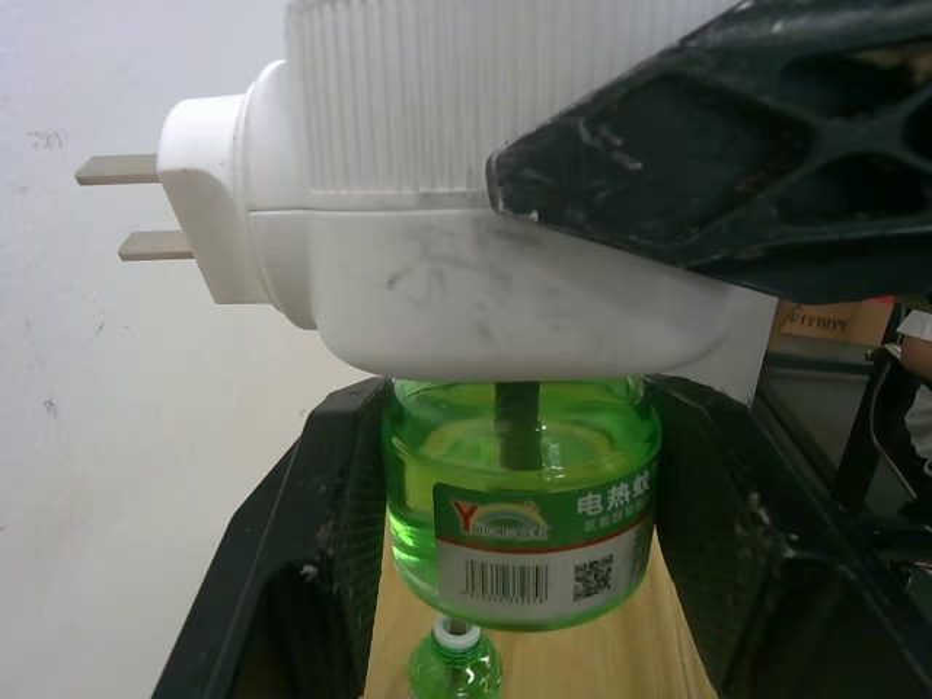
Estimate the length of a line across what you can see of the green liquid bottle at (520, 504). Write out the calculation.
Real span ≈ 3.6 cm
Opposite edges: (388, 505), (653, 504)
Span in pixels = √((653 - 388)² + (505 - 504)²) = 265 px
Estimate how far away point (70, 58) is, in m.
0.18
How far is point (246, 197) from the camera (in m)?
0.06
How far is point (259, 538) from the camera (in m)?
0.06
